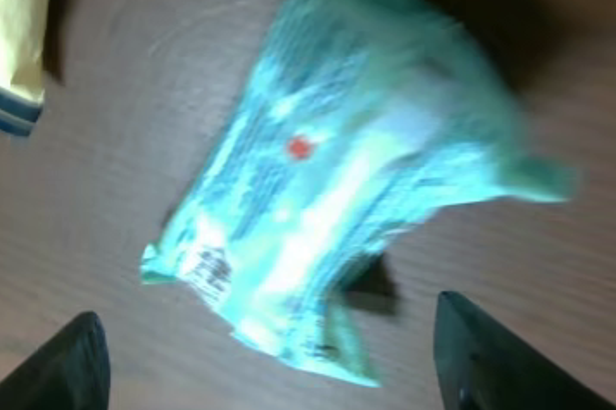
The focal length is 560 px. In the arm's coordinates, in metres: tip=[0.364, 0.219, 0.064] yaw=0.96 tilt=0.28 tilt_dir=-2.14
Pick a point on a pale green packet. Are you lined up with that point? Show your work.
Pale green packet: at (371, 138)
Going straight down, the gripper lands at: (305, 213)
Error right in the picture ≈ 0.014 m
Error up in the picture ≈ 0.022 m
Picture right, in the arm's axes = (cos(yaw), sin(yaw)) = (cos(0.96), sin(0.96)) = (0.574, 0.819)
Picture up, in the arm's axes = (-sin(yaw), cos(yaw)) = (-0.819, 0.574)
Move = error right × picture right + error up × picture up = 0.014 × (0.574, 0.819) + 0.022 × (-0.819, 0.574) = (-0.010, 0.024) m
Goal = tip + move = (0.364, 0.219) + (-0.010, 0.024) = (0.354, 0.243) m
Length of the move = √((-0.010)² + 0.024²) = 0.026 m
Lined up (within 0.02 m)? 0.026 ≥ 0.02, so no
